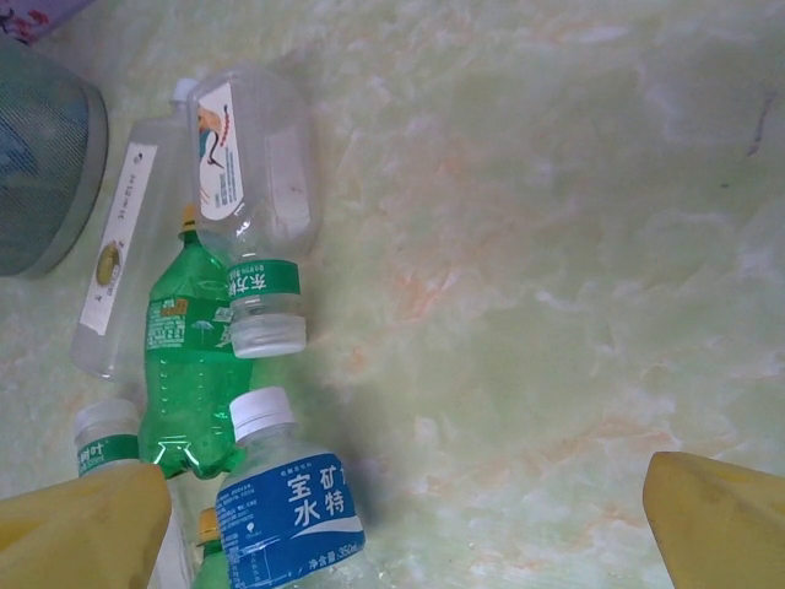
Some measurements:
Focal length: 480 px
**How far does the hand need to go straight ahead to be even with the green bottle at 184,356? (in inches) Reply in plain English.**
The approach depth from the fingertips to the green bottle at 184,356 is about 5.8 inches.

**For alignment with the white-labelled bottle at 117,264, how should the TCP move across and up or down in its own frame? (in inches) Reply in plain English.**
To line the gripper up with the white-labelled bottle at 117,264 in its own frame, it should move 6.9 inches to the left and 1.4 inches down.

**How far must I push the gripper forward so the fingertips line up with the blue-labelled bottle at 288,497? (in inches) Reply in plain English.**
The forward offset of the blue-labelled bottle at 288,497 from the gripper's fingertips along the gripper's axis is 3.3 inches.

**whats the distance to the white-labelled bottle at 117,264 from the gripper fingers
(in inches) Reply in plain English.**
The straight-line distance between the gripper tips and the white-labelled bottle at 117,264 is 10.8 inches.

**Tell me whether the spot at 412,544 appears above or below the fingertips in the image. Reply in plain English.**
The spot at 412,544 appears below the fingertips in the image.

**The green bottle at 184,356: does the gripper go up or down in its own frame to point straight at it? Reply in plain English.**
For pointing at the green bottle at 184,356, the required vertical shift in the gripper's own frame is down.

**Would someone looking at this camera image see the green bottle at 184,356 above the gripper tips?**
Yes.

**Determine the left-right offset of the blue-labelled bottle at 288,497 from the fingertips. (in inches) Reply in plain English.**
The arm's lateral step to align the jaws with the blue-labelled bottle at 288,497 is 1.9 inches to the left.

